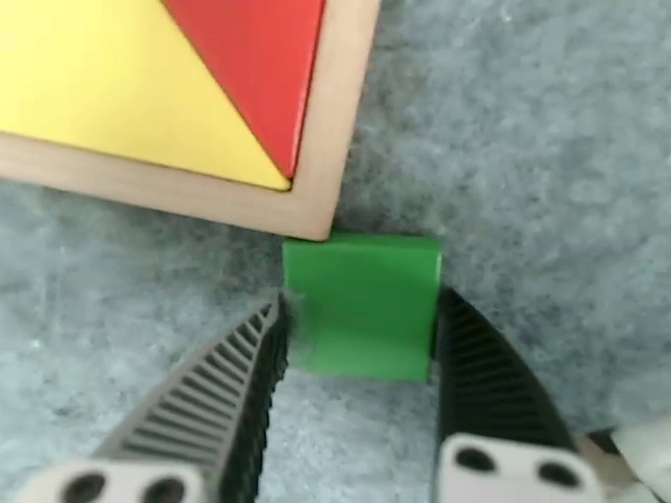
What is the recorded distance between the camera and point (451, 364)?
0.098 meters

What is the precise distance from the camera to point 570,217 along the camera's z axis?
0.343 ft

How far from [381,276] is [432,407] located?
44mm

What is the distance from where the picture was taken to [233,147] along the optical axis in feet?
0.322

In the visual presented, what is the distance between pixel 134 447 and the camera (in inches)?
3.13

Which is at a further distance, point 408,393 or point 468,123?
point 408,393

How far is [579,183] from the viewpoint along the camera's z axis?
0.334 ft

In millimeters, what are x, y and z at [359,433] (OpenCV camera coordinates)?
(7, 51, 134)

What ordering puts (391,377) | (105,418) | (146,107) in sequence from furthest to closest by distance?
1. (105,418)
2. (391,377)
3. (146,107)

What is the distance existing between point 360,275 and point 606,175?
0.056 meters

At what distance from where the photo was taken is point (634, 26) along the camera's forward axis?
8.9 centimetres

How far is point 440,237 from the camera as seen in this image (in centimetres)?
10.9

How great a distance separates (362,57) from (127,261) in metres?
0.076

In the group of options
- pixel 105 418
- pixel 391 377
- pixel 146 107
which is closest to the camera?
pixel 146 107

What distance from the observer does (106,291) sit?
4.87 inches

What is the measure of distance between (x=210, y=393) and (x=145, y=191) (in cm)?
4.6

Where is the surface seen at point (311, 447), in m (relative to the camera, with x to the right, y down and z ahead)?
(-0.006, 0.057, 0.138)

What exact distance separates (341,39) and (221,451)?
0.249ft

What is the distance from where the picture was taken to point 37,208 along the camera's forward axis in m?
0.116

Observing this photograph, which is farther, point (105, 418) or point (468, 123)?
point (105, 418)

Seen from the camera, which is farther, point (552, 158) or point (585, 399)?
point (585, 399)

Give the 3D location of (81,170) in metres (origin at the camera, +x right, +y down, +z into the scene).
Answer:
(-0.055, -0.018, 0.104)
